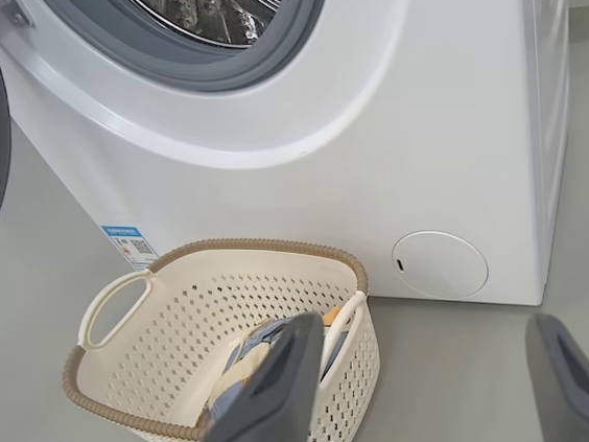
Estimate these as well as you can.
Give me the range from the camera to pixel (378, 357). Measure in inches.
20.3 in.
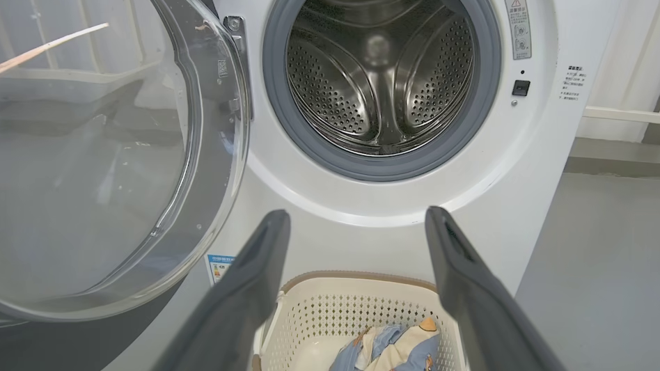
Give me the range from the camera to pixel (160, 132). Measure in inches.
14.1 in.
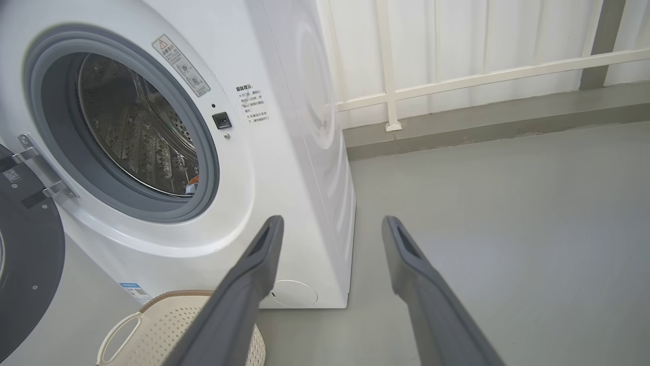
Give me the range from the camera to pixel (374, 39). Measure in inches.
38.5 in.
